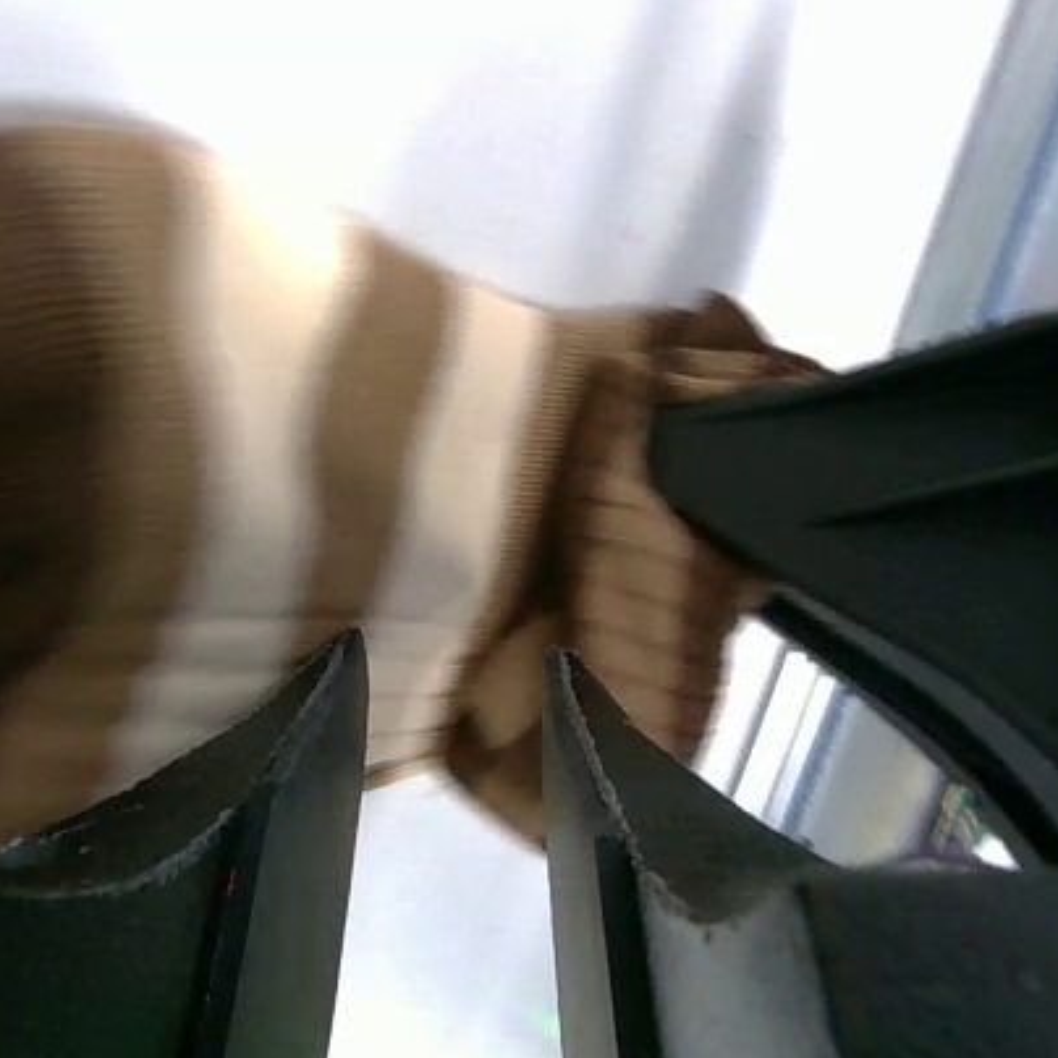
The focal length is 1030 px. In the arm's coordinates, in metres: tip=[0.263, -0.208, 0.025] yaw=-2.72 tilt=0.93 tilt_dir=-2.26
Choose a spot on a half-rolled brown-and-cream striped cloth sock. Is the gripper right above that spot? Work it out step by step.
Half-rolled brown-and-cream striped cloth sock: pixel (61, 428)
Spot straight below the gripper: (401, 639)
Gap right in the image ≈ -0.046 m
Gap up in the image ≈ 0.050 m
Image right, in the arm's axes = (cos(yaw), sin(yaw)) = (cos(-2.72), sin(-2.72)) = (-0.912, -0.409)
Image up, in the arm's axes = (-sin(yaw), cos(yaw)) = (0.409, -0.912)
Move = gap right × image right + gap up × image up = -0.046 × (-0.912, -0.409) + 0.050 × (0.409, -0.912) = (0.062, -0.027) m
Target = tip + move = (0.263, -0.208) + (0.062, -0.027) = (0.325, -0.235) m
Length of the move = √(0.062² + (-0.027)²) = 0.068 m
Lined up (within 0.02 m)? 0.068 ≥ 0.02, so no
